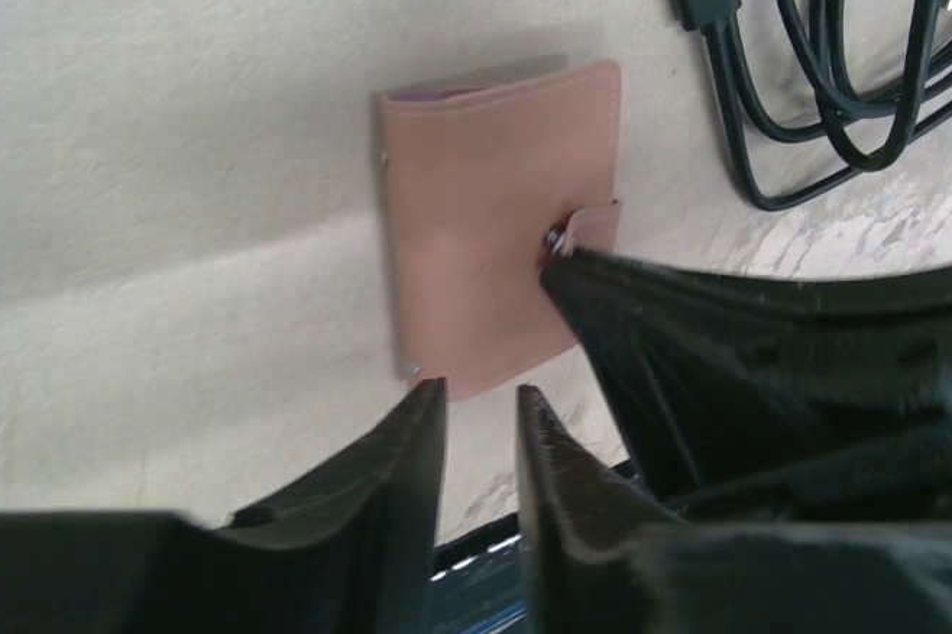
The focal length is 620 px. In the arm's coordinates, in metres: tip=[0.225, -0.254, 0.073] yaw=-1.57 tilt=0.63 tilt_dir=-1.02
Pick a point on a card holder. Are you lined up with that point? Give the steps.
Card holder: pixel (501, 152)
Spot straight below the gripper: (374, 275)
Offset right in the image ≈ 0.036 m
Offset up in the image ≈ 0.039 m
Image right, in the arm's axes = (cos(yaw), sin(yaw)) = (cos(-1.57), sin(-1.57)) = (0.001, -1.000)
Image up, in the arm's axes = (-sin(yaw), cos(yaw)) = (1.000, 0.001)
Move = offset right × image right + offset up × image up = 0.036 × (0.001, -1.000) + 0.039 × (1.000, 0.001) = (0.039, -0.036) m
New position = tip + move = (0.225, -0.254) + (0.039, -0.036) = (0.264, -0.290) m
Length of the move = √(0.039² + (-0.036)²) = 0.053 m
Lined up (within 0.02 m)? 0.053 ≥ 0.02, so no
